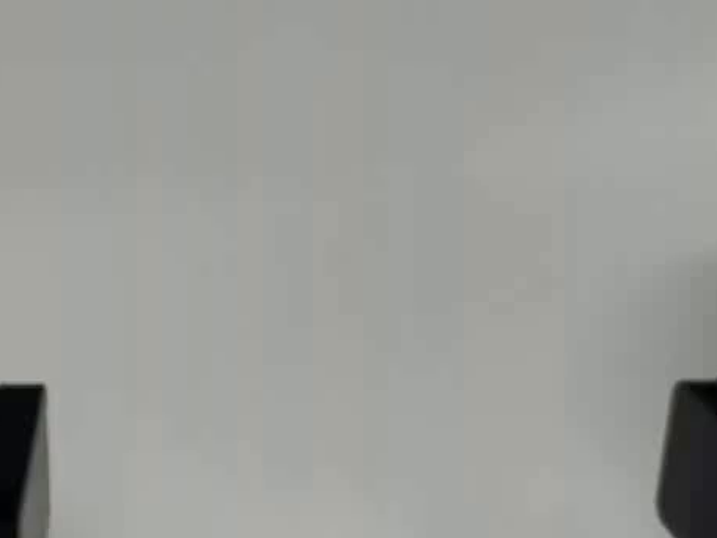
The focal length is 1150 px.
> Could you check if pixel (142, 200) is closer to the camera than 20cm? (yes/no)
no
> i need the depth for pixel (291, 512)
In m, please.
0.437m from the camera.
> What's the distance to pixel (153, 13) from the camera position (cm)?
39.6cm, roughly.
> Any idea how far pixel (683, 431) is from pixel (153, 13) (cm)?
Just about 27.9cm.
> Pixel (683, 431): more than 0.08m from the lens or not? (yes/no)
yes
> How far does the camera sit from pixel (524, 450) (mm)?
Pixel (524, 450) sits about 457mm away.
